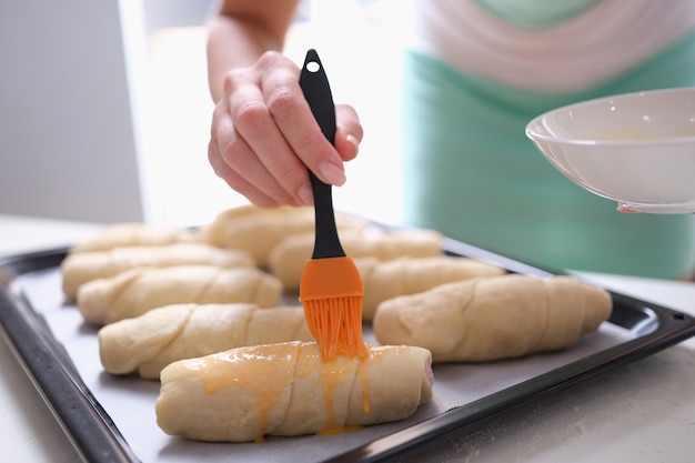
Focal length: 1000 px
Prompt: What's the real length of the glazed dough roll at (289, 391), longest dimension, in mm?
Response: 139 millimeters

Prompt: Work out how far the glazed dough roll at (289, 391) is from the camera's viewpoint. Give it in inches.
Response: 20 inches

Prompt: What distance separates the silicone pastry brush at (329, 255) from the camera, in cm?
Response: 52 centimeters

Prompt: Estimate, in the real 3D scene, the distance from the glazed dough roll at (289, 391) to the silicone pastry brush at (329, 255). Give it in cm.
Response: 7 centimeters

